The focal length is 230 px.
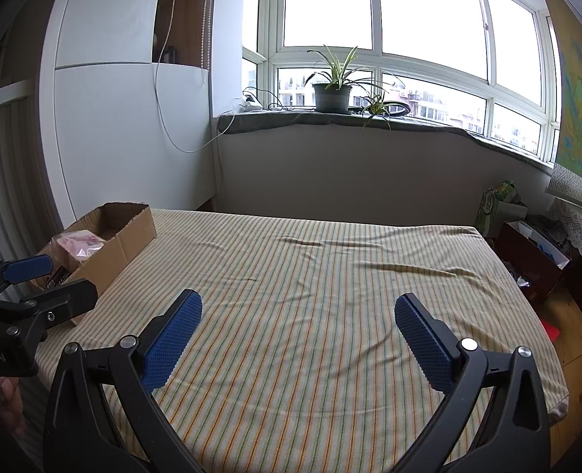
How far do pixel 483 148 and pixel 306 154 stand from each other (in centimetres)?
68.1

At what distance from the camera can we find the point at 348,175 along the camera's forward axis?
77.1cm

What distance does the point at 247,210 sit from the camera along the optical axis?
93.2cm

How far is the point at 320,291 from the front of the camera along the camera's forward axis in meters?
0.289

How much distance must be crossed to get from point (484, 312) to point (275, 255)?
1.038ft

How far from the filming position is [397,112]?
1.079m

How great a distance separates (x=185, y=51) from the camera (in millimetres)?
602

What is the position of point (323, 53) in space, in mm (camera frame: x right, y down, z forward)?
(200, -1154, 1141)

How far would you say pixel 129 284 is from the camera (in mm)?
280

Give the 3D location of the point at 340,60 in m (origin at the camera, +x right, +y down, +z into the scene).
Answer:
(0.305, -1.102, 1.144)

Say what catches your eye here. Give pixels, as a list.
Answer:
- dark red box (531, 256)

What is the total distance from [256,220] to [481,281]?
0.414 metres

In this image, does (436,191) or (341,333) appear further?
(436,191)

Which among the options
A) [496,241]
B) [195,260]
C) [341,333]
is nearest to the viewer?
[341,333]

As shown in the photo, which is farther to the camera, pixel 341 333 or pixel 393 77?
pixel 393 77

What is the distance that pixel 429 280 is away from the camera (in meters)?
0.291

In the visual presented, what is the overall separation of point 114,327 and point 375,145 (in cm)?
81.2

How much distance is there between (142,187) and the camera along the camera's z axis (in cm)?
52.4
